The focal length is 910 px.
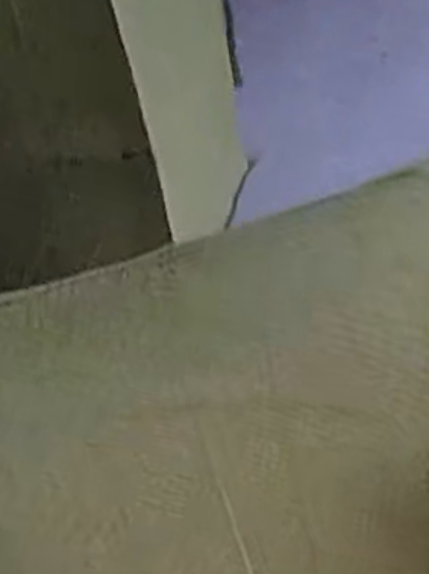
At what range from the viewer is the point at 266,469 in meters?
0.439

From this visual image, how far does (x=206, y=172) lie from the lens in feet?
4.591

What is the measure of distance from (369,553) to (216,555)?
7.0 cm

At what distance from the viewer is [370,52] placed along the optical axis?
1.974 m

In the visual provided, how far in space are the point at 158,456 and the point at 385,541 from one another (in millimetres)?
121

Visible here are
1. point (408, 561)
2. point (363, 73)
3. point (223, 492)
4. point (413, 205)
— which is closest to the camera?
point (408, 561)

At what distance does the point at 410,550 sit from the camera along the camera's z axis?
15.58 inches

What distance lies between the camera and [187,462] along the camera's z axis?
0.449 meters

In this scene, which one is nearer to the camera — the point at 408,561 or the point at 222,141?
the point at 408,561

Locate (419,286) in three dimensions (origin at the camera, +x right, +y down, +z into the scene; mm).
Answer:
(116, 0, 513)

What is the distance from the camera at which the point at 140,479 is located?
1.463 ft

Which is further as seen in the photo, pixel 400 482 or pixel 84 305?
pixel 84 305

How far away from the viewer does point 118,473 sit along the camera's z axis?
0.452 meters

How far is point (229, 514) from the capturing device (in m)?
0.424

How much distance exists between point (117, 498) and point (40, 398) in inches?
3.26

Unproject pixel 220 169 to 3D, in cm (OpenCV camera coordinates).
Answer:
(1.0, -18.6, 147.2)

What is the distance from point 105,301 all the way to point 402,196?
0.195 m

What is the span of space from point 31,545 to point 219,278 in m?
0.196

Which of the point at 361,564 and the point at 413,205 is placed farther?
the point at 413,205

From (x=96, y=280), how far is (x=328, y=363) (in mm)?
164

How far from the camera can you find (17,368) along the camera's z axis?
0.514m

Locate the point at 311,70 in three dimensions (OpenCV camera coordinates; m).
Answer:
(0.204, -0.449, 1.937)

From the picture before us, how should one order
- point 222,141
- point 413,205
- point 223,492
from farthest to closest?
point 222,141 > point 413,205 > point 223,492
